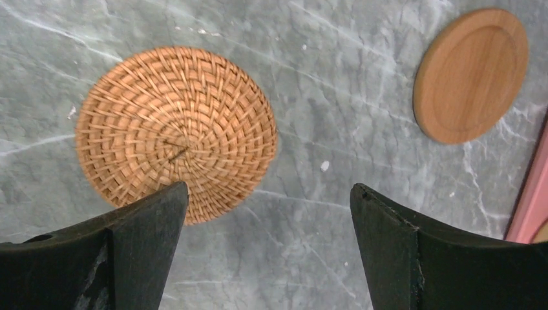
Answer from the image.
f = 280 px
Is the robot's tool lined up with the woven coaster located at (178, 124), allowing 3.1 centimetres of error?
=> no
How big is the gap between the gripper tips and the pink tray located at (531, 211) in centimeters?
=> roughly 29.2 centimetres
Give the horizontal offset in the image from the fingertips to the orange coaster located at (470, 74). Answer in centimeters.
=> right: 13.3 centimetres
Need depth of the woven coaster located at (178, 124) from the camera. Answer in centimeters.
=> roughly 13.5 centimetres
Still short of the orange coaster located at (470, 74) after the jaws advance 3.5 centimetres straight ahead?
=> yes
